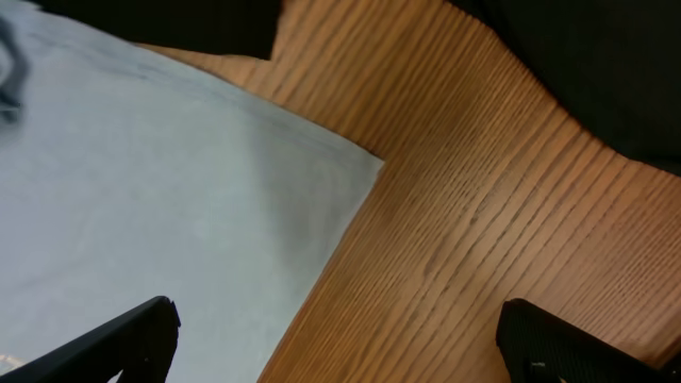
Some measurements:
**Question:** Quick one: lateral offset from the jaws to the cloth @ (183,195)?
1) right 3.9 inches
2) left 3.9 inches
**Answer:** 2) left 3.9 inches

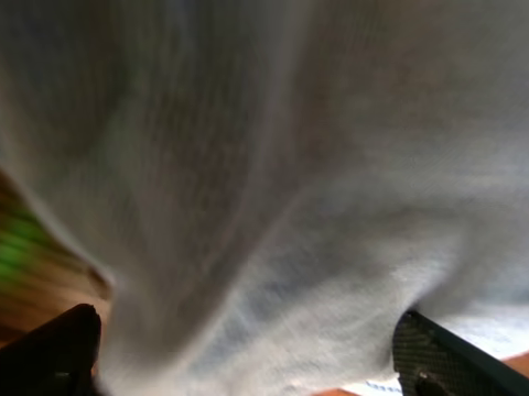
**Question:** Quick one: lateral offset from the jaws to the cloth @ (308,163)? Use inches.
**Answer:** Right 0.4 inches

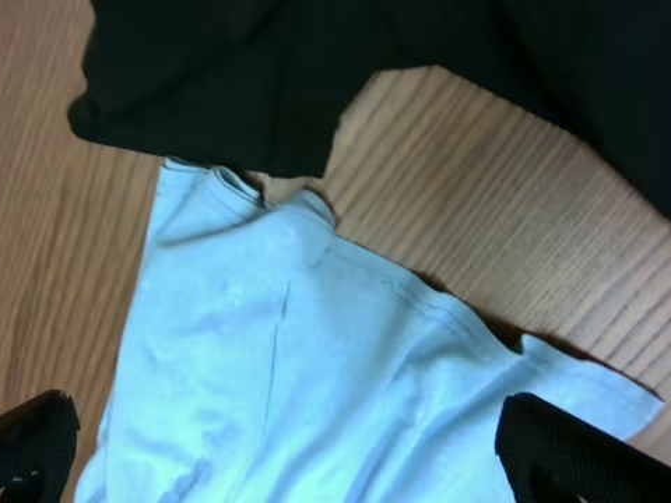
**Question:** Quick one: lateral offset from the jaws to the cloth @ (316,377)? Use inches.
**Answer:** Right 0.7 inches

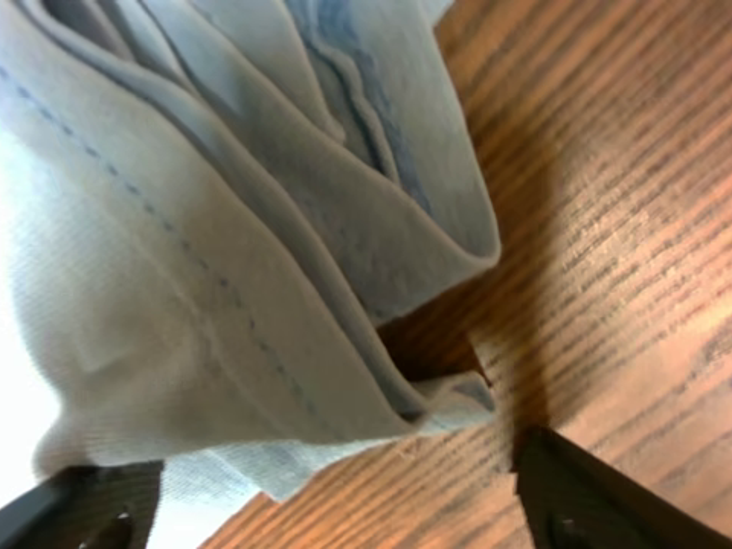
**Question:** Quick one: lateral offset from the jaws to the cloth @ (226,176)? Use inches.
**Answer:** Left 0.6 inches

